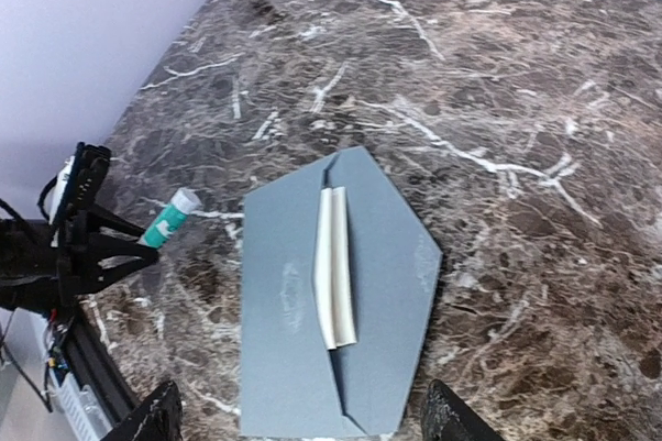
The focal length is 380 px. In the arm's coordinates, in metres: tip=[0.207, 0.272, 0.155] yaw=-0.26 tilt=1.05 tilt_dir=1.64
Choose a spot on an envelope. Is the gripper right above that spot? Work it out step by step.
Envelope: at (304, 388)
Spot straight below the gripper: (421, 398)
Offset right in the picture ≈ -0.078 m
Offset up in the picture ≈ 0.012 m
Picture right, in the arm's axes = (cos(yaw), sin(yaw)) = (cos(-0.26), sin(-0.26)) = (0.966, -0.257)
Picture up, in the arm's axes = (-sin(yaw), cos(yaw)) = (0.257, 0.966)
Move = offset right × picture right + offset up × picture up = -0.078 × (0.966, -0.257) + 0.012 × (0.257, 0.966) = (-0.072, 0.032) m
New position = tip + move = (0.207, 0.272) + (-0.072, 0.032) = (0.135, 0.304) m
Distance to move = √((-0.072)² + 0.032²) = 0.079 m
Lined up (within 0.02 m)? 0.079 ≥ 0.02, so no
